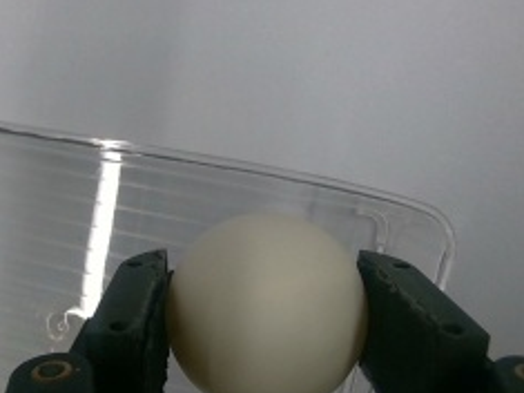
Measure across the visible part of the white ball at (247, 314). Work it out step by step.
Real span ≈ 3.4 cm
Endpoints: (170, 314), (364, 314)
Apparent span = 364 - 170 = 194 px
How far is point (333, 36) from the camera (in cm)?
19.0
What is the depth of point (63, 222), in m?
0.216
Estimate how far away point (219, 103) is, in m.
0.200
